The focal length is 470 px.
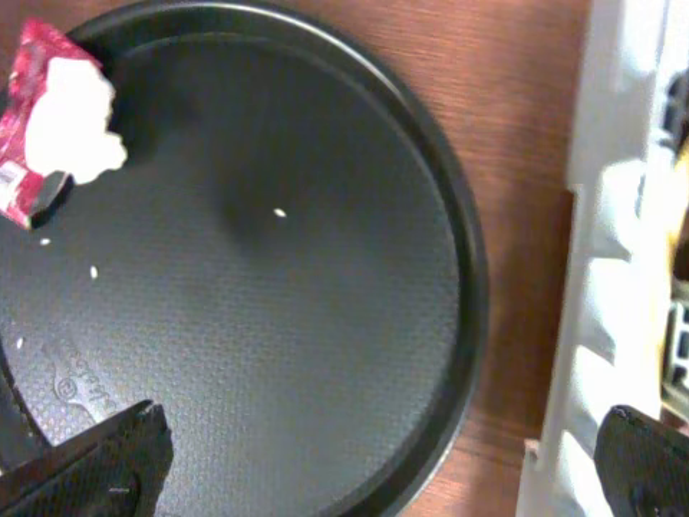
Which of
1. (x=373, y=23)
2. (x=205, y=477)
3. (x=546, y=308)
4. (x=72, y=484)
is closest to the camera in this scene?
(x=72, y=484)

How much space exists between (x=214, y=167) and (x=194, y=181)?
17 mm

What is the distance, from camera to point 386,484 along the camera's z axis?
28.0cm

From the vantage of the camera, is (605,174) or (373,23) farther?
(373,23)

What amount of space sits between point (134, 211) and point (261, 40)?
0.458 ft

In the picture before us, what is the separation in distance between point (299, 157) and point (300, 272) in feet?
0.23

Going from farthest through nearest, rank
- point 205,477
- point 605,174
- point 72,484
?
point 205,477
point 605,174
point 72,484

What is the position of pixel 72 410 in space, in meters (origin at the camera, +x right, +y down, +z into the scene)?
(-0.187, 0.105, 0.336)

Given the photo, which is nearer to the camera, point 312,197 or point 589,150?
point 589,150

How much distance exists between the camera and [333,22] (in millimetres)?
290

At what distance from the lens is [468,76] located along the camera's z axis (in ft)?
0.89

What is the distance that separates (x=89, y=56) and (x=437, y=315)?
273 millimetres

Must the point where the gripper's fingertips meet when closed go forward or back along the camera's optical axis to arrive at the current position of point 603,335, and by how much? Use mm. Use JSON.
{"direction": "forward", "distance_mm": 101}

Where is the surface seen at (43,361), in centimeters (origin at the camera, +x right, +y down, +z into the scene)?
(-20.8, 7.1, 34.1)

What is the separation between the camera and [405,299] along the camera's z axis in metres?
0.28

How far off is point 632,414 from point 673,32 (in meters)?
0.15

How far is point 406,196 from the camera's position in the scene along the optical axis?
27.7 cm

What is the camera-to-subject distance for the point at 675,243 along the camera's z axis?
8.88 inches

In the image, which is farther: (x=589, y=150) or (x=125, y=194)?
(x=125, y=194)

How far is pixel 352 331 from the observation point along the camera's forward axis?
28.7 centimetres

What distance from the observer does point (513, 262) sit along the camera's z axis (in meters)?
0.27

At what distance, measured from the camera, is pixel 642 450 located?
0.08m

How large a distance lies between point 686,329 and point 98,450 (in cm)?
26.5

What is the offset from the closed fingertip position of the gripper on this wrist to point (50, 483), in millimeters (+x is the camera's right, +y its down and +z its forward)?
(-47, -4, -29)

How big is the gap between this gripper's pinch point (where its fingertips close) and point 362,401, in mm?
199

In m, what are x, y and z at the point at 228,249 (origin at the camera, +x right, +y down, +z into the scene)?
(-0.073, -0.006, 0.305)

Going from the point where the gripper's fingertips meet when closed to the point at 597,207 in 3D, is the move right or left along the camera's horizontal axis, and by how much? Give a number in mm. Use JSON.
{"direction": "right", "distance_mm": 106}
